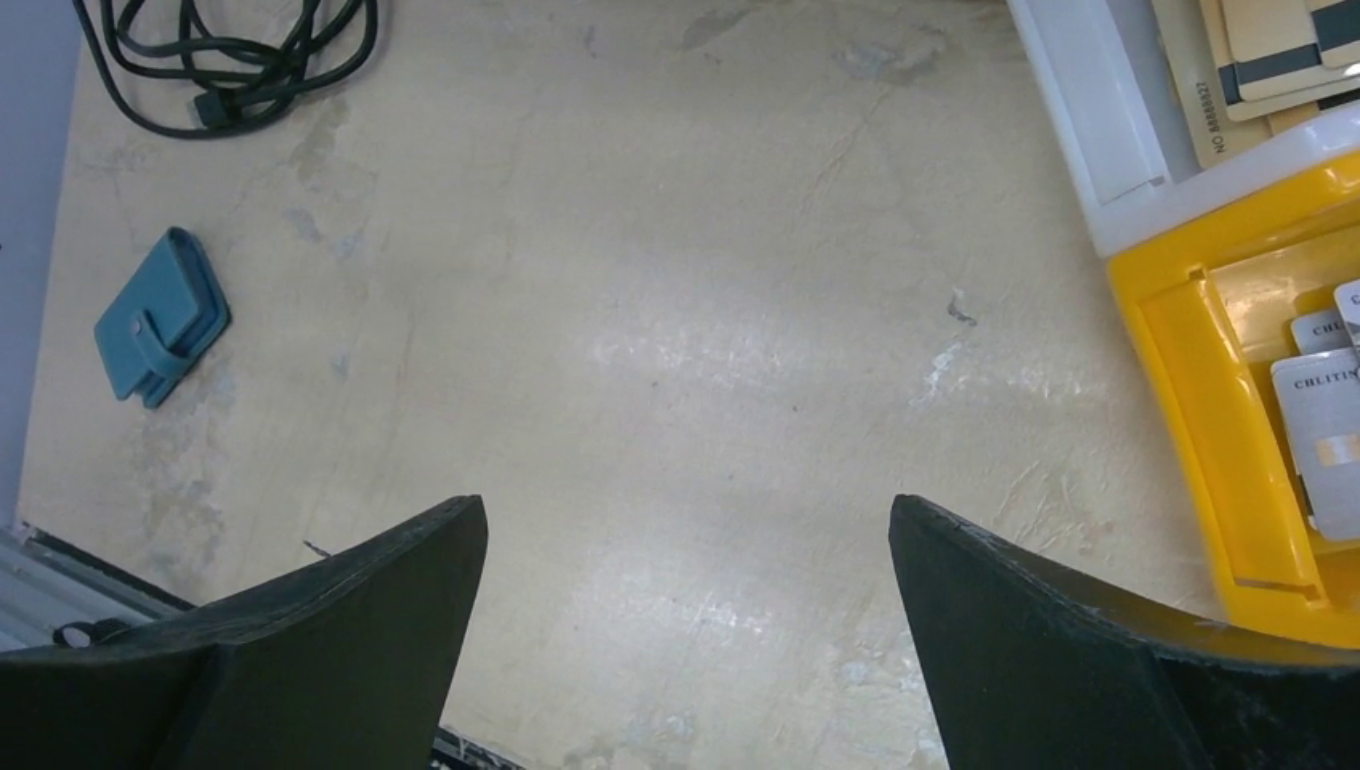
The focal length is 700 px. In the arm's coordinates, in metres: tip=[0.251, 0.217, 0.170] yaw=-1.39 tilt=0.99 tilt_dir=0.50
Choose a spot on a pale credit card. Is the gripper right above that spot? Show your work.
Pale credit card: pixel (1315, 377)
Where the gripper would land: (849, 491)
Gap right in the image: about 0.149 m
Gap up in the image: about 0.037 m
Image right, in the arm's axes = (cos(yaw), sin(yaw)) = (cos(-1.39), sin(-1.39)) = (0.180, -0.984)
Image up, in the arm's axes = (-sin(yaw), cos(yaw)) = (0.984, 0.180)
Move = gap right * image right + gap up * image up = 0.149 * (0.180, -0.984) + 0.037 * (0.984, 0.180) = (0.063, -0.140) m
New position = tip + move = (0.251, 0.217) + (0.063, -0.140) = (0.314, 0.077) m
Length of the move = sqrt(0.063^2 + (-0.140)^2) = 0.154 m
Lined up (within 0.02 m)? 0.154 >= 0.02, so no
